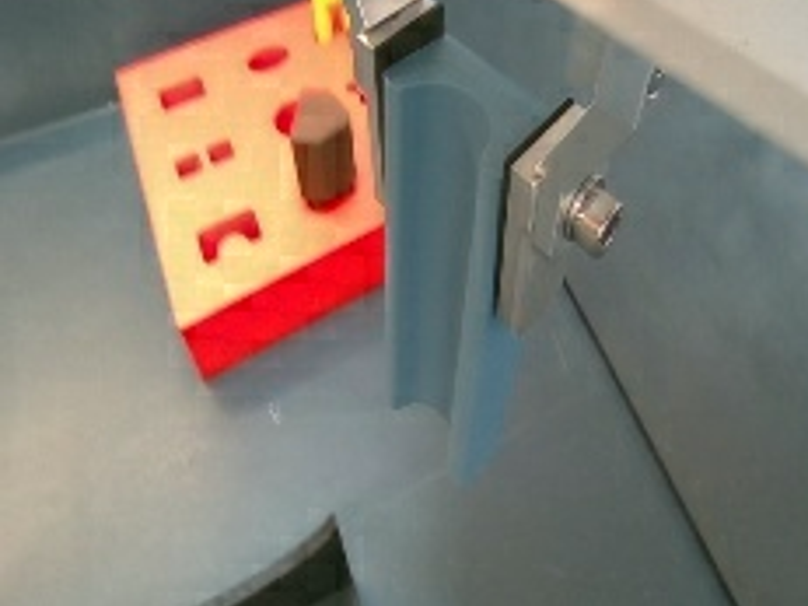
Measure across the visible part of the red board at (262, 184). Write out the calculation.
True size ~ 23.3 cm
Opposite edges: (224, 30), (297, 326)
Apparent size = sqrt((297 - 224)**2 + (326 - 30)**2) = 305 px
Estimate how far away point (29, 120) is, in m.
0.495
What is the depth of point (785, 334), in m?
0.314
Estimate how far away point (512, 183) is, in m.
0.111
